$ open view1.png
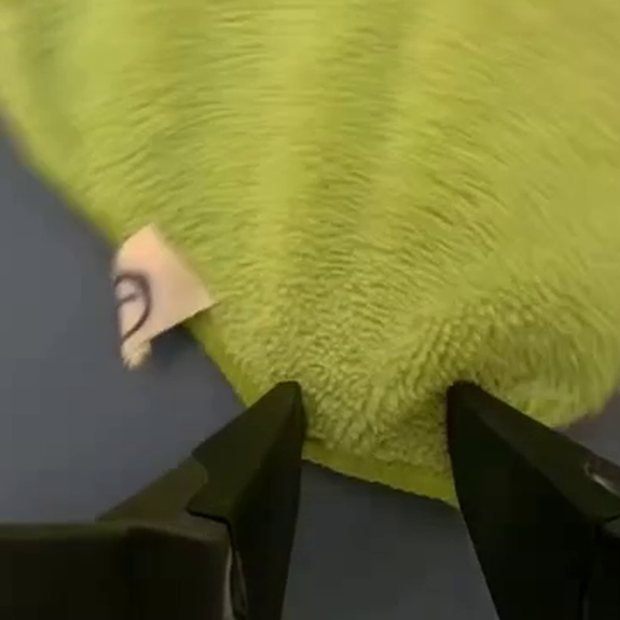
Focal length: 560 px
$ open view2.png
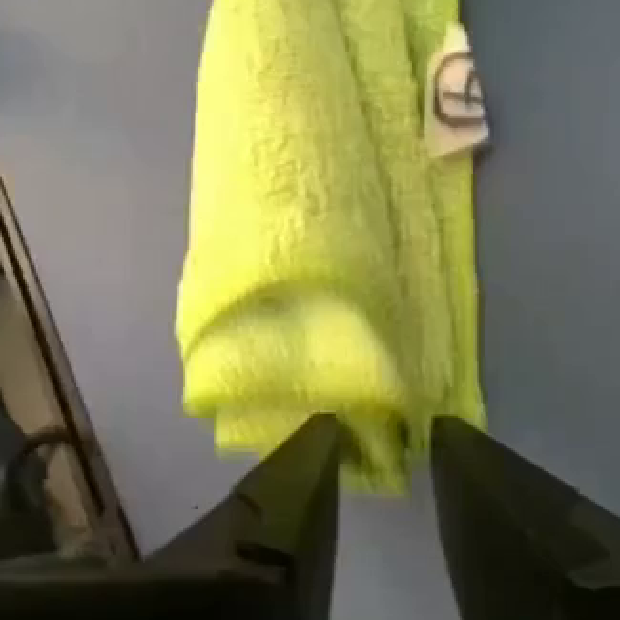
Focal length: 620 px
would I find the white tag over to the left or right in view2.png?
Right.

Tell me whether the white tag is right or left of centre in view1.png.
Left.

